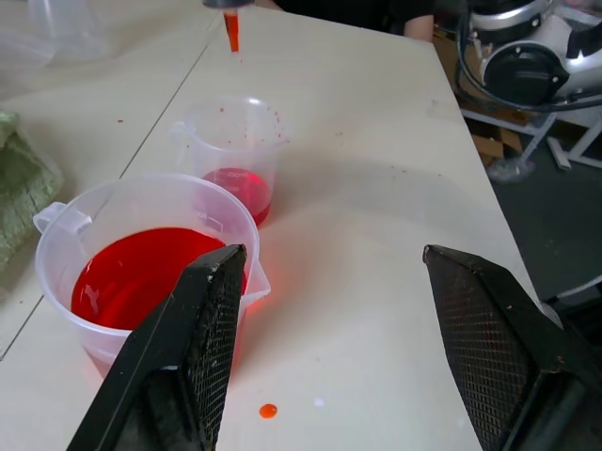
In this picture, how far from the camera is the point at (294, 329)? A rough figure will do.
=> 26 cm
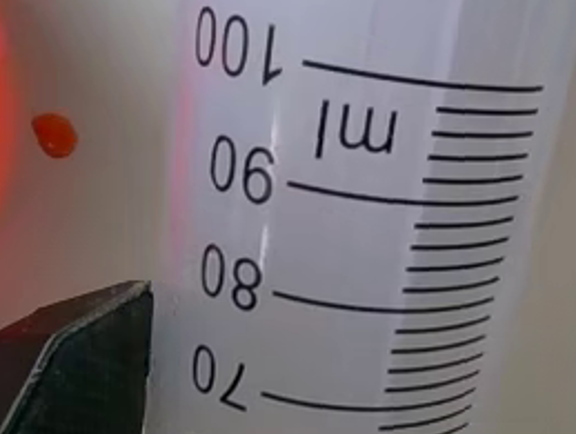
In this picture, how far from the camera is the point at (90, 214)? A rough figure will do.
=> 11 cm
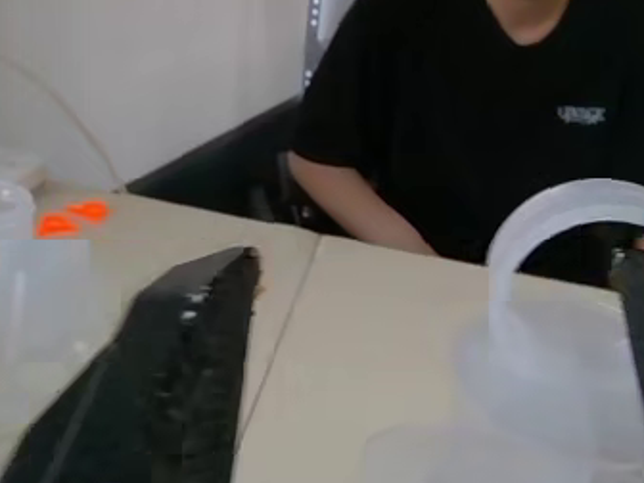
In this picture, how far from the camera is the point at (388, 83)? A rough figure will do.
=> 99 cm
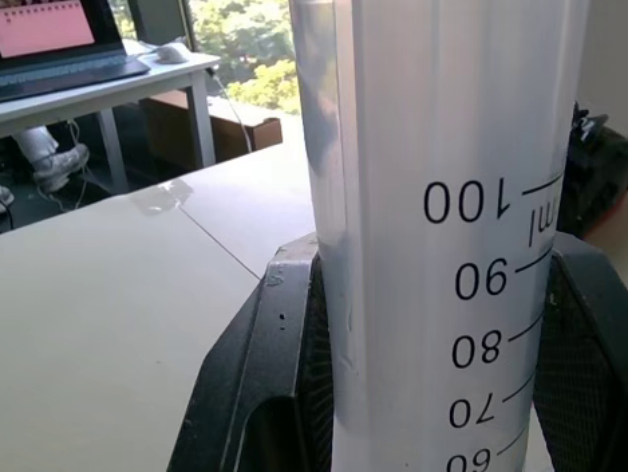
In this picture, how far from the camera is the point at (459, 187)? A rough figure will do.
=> 6 cm
